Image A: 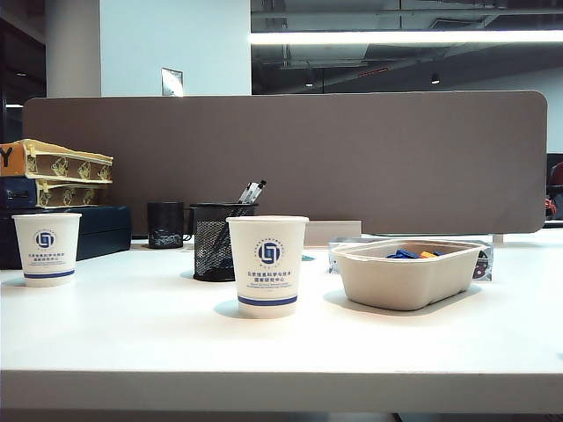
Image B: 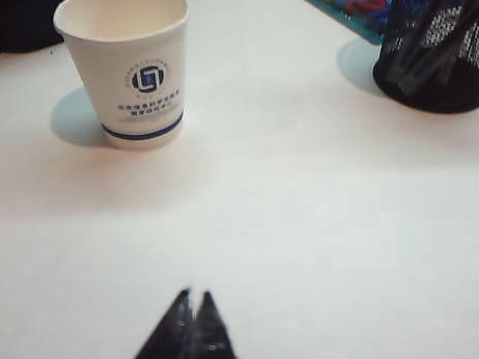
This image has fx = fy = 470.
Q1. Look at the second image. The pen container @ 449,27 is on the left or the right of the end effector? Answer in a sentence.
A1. Horizontally, the pen container @ 449,27 is offset from the gripper to the right.

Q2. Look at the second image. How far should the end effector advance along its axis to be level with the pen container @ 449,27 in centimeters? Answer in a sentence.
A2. For the fingertips to be even with the pen container @ 449,27, the arm must advance 21.8 cm.

